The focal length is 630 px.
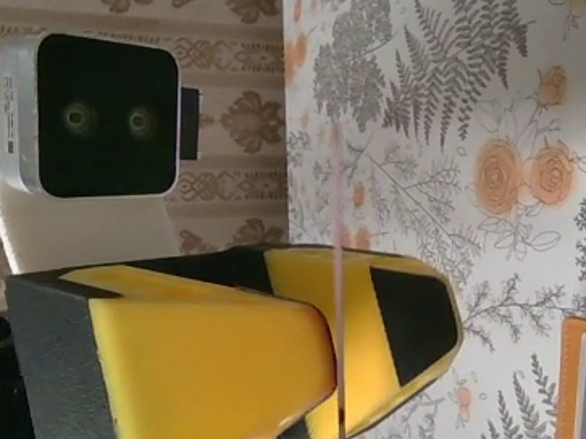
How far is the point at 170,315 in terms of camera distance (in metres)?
0.11

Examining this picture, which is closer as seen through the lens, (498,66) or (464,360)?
(498,66)

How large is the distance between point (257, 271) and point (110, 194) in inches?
1.78

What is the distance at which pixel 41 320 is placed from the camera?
12.2cm

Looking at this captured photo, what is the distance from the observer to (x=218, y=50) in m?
0.70

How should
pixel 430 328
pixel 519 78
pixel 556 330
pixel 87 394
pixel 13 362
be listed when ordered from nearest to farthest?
pixel 87 394 → pixel 430 328 → pixel 13 362 → pixel 556 330 → pixel 519 78

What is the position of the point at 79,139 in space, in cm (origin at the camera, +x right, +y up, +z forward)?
(-5.5, 2.0, 16.8)

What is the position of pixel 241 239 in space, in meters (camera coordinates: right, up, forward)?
(-0.057, -0.023, 0.714)

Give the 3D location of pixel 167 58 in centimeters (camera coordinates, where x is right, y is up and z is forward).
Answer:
(-3.5, 4.5, 18.3)

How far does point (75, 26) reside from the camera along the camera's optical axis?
66.1 centimetres

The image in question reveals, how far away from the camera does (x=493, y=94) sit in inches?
12.82

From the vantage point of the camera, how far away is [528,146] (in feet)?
0.98

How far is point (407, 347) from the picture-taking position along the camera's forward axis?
5.38 inches

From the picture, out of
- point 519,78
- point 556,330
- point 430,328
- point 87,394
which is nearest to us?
point 87,394

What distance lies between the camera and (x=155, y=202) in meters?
0.19

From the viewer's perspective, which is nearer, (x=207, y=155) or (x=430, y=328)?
(x=430, y=328)

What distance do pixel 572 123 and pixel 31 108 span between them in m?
0.22

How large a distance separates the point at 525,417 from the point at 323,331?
0.24 metres

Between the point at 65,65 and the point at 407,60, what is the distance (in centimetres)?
28.7

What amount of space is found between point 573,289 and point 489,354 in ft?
0.25

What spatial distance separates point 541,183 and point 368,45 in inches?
8.51

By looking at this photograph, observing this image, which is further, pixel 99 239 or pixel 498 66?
pixel 498 66

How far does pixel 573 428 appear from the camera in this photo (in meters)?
0.24
